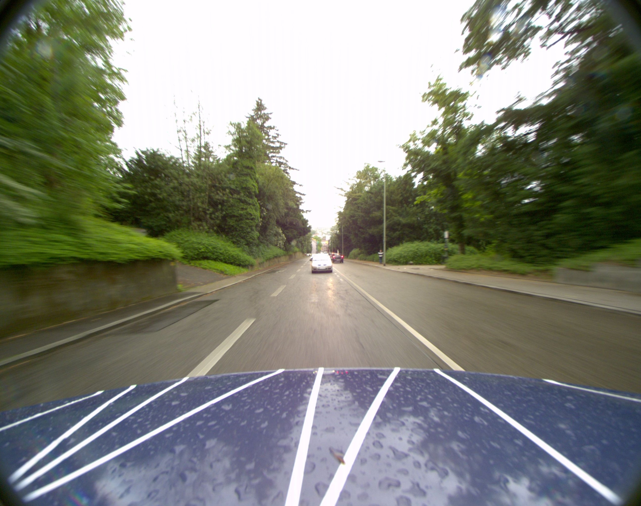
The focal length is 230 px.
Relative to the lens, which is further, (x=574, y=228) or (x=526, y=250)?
(x=526, y=250)

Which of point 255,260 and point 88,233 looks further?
point 255,260

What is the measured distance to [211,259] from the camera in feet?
57.5

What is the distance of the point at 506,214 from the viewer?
10.2 meters

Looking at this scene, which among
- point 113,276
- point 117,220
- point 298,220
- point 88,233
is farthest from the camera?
point 298,220

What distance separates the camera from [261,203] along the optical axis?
24.6m

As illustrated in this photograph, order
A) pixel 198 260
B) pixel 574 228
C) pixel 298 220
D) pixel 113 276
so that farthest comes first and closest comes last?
pixel 298 220 → pixel 198 260 → pixel 574 228 → pixel 113 276

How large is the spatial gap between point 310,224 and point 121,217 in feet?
98.2

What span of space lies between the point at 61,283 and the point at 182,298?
391 centimetres

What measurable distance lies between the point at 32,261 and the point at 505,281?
14607 millimetres

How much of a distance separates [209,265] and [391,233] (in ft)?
63.0

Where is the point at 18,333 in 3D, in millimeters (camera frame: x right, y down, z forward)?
(-6135, 1575, 4552)

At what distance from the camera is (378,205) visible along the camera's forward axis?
28.8 metres

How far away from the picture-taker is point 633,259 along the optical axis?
6.00 meters

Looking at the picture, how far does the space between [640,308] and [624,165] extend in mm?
4109

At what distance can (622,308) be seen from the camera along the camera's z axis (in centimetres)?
511

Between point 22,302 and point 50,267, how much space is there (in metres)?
0.80

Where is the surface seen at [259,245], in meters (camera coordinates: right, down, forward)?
(-7.44, -1.23, 27.03)

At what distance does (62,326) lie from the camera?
17.5 feet

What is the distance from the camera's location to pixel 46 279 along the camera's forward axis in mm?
5102

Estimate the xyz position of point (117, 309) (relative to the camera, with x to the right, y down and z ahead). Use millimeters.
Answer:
(-6207, 1631, 6835)

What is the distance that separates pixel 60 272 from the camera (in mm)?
5380
